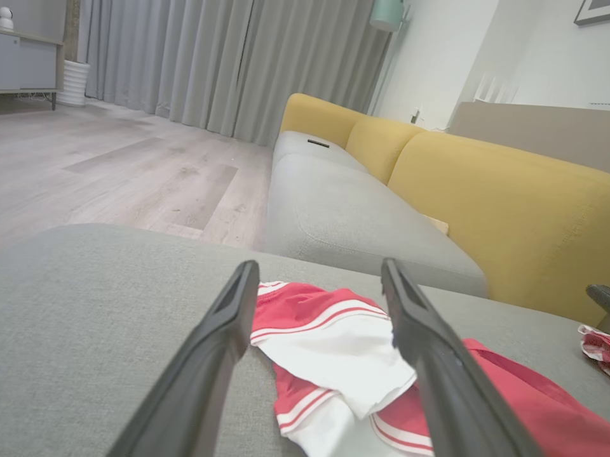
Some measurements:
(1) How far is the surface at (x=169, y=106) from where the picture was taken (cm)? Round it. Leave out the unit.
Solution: 349
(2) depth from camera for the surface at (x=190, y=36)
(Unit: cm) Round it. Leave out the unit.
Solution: 327
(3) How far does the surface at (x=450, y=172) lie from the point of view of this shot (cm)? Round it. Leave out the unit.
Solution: 121
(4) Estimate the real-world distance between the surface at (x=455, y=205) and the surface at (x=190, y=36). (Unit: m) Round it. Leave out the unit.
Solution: 3.35
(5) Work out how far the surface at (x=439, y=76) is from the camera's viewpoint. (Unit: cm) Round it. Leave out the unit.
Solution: 213
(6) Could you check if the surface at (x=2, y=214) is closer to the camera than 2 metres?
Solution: yes
